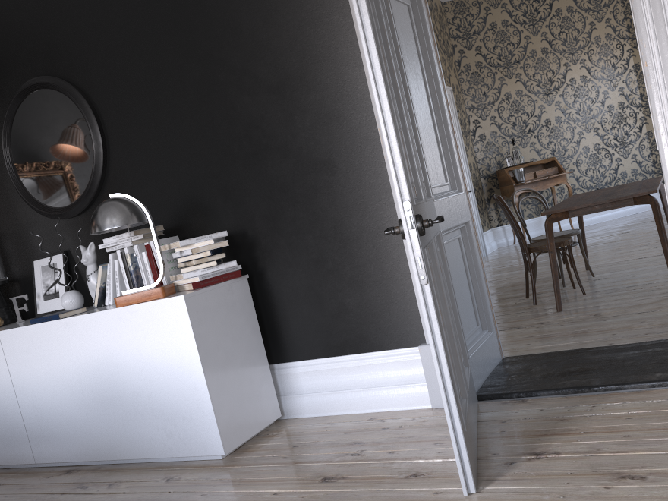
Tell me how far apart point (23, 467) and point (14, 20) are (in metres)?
2.88

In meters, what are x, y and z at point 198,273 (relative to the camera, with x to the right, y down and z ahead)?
(-0.73, 0.13, 3.62)

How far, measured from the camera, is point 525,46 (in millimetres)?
10727

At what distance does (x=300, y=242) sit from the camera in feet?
12.3

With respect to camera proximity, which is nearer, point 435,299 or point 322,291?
point 435,299

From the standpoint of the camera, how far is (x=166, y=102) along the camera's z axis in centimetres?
401

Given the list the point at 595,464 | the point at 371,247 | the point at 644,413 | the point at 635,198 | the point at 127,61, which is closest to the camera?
the point at 595,464

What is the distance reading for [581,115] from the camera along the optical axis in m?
10.9

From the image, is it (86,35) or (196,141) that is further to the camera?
(86,35)

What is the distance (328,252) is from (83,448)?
1821 millimetres

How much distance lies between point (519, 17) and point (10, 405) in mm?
9419

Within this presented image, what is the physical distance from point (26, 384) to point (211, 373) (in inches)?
53.3

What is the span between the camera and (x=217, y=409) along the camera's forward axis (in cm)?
338

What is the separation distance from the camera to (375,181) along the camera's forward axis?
348 centimetres

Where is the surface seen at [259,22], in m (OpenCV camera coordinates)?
(-0.40, -1.21, 3.65)

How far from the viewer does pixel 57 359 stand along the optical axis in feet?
12.5

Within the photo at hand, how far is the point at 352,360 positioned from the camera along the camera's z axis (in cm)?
368

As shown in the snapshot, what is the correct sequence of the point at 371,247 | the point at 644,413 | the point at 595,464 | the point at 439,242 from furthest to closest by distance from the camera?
the point at 371,247 > the point at 439,242 > the point at 644,413 > the point at 595,464

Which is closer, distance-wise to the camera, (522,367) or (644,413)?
(644,413)

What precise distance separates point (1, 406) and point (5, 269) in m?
1.17

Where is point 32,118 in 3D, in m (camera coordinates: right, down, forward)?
(-1.99, -0.87, 4.49)

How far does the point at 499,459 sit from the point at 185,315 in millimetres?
1642

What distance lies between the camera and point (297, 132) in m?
3.65
